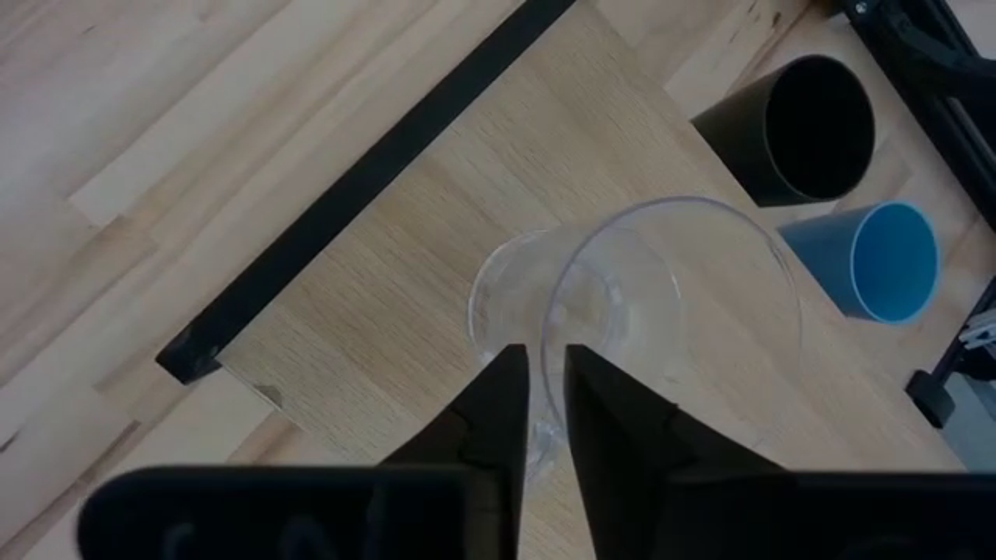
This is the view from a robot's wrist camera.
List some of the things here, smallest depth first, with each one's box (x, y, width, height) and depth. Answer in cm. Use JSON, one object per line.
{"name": "black metal bar", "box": [156, 0, 418, 383], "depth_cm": 13.4}
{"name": "wooden board", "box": [219, 5, 740, 553], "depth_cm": 18.0}
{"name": "black cup", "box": [693, 54, 182, 153], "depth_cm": 30.6}
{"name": "blue cup", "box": [780, 201, 160, 123], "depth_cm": 35.8}
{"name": "black metal bar", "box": [906, 277, 90, 151], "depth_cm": 47.3}

